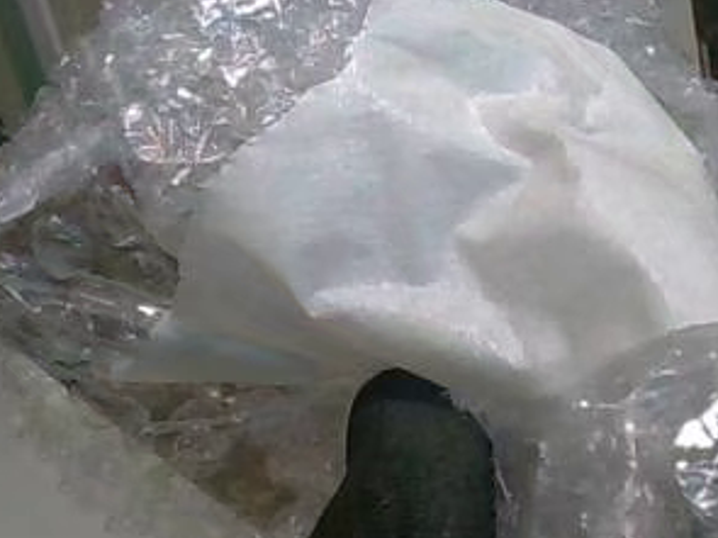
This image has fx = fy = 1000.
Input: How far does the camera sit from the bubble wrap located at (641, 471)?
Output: 6.7 cm
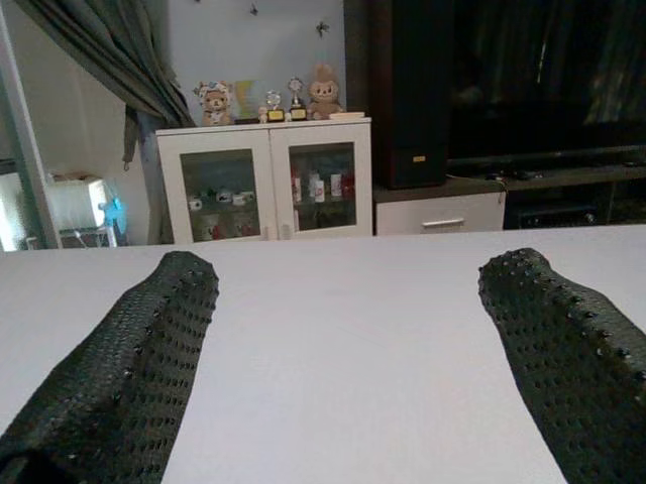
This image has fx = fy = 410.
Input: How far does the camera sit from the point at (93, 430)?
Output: 5.6 cm
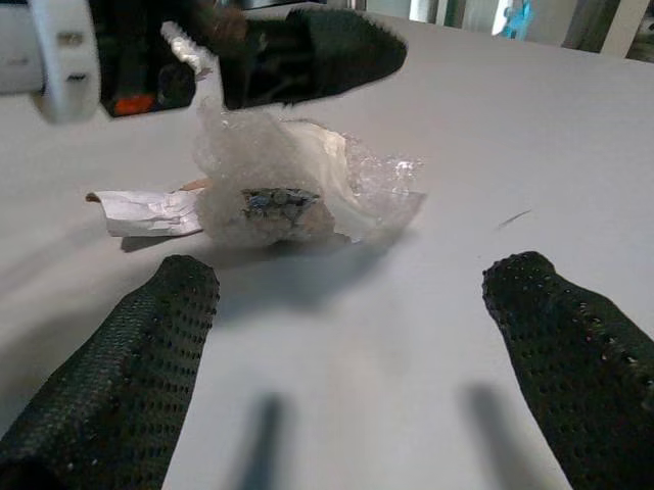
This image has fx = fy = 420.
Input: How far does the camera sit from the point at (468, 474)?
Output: 13.2 cm
